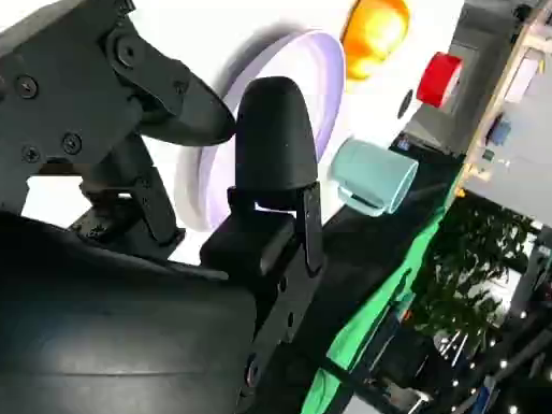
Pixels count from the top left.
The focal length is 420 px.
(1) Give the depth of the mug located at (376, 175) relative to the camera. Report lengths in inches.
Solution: Estimated at 21.7 inches.
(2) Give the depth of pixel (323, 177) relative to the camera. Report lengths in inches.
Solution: Estimated at 22.2 inches.
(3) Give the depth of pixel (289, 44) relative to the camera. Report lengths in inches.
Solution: Estimated at 11.7 inches.
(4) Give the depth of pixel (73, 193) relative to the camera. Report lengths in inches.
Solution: Estimated at 9.1 inches.
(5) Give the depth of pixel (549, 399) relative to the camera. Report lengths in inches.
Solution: Estimated at 157.5 inches.
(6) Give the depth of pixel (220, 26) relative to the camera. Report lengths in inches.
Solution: Estimated at 10.3 inches.
